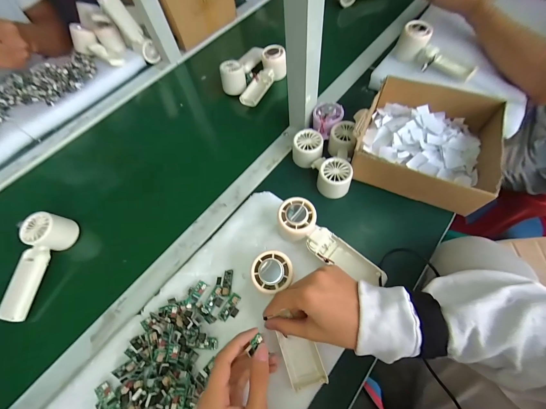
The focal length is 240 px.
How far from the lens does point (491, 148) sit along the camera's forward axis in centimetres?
38.8

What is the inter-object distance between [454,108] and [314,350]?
48.1cm

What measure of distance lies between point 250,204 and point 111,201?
31.5 cm

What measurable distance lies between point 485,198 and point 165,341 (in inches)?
18.77

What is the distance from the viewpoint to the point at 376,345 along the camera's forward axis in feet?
0.81

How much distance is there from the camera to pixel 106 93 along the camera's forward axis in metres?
0.61

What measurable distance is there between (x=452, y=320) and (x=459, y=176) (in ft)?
0.92

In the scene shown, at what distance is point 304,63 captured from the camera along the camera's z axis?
37.4cm

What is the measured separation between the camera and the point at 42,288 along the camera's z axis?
398 mm

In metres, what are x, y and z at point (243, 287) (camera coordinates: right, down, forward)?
(-0.044, 0.123, 0.362)

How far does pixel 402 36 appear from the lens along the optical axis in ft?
1.66

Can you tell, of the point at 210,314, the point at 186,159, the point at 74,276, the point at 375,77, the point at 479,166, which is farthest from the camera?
the point at 186,159

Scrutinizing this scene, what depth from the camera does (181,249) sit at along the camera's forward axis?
1.335ft

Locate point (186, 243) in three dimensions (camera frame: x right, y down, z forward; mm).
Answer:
(-144, 66, 410)

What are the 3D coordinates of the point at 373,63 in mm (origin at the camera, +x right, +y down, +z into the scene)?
(233, -327, 569)

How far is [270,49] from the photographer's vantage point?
553 millimetres

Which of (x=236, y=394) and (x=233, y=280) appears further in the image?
(x=233, y=280)

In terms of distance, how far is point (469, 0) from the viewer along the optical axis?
48.6cm

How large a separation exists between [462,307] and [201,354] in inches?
12.09

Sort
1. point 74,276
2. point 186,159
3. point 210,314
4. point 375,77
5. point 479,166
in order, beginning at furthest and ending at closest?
1. point 186,159
2. point 375,77
3. point 74,276
4. point 479,166
5. point 210,314

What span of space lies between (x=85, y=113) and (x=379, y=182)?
0.67 meters

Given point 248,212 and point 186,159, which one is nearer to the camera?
point 248,212
